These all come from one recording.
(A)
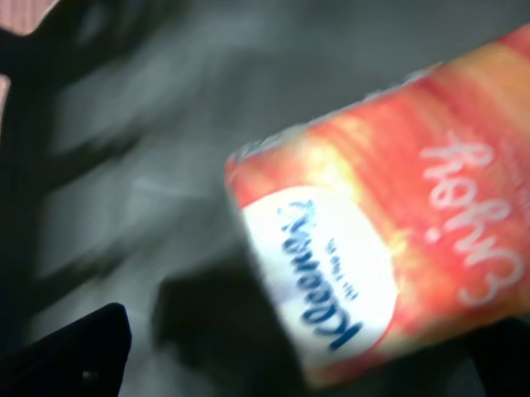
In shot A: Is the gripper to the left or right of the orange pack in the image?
Left.
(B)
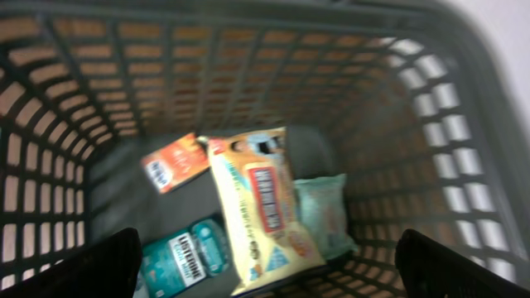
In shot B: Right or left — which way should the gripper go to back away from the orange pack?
Right.
